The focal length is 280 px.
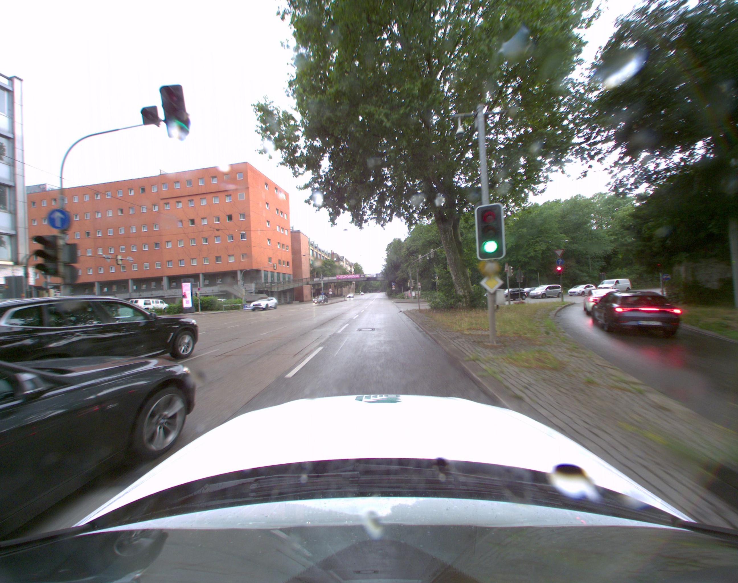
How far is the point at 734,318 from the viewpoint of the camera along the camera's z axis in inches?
410

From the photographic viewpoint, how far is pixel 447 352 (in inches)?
259

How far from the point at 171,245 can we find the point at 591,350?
68.5 meters

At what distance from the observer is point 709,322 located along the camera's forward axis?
1031 cm

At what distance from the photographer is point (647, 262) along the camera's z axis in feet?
59.5

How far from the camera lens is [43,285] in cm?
2113

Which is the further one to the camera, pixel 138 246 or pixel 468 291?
pixel 138 246

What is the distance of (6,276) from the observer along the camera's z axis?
1925 centimetres

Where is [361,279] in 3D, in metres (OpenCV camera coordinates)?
(-3.36, -2.72, 71.89)

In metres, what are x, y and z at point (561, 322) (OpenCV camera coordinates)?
(8.28, 1.42, 12.20)

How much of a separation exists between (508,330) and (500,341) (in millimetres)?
1608

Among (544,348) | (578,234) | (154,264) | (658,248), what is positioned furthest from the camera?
(154,264)

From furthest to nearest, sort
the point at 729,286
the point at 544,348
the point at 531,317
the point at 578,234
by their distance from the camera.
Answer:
the point at 578,234, the point at 729,286, the point at 531,317, the point at 544,348

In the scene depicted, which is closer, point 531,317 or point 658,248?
point 531,317

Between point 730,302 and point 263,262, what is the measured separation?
196ft

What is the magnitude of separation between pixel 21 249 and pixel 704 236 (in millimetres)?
44847

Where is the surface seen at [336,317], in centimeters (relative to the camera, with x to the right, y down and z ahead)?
(-253, 183, 1863)

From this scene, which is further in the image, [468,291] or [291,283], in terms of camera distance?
[291,283]

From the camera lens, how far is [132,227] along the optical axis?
189 feet

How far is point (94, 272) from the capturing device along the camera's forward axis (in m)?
59.1

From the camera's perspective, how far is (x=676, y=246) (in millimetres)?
16930

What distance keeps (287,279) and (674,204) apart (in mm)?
64931

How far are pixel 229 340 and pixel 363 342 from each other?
5.21m
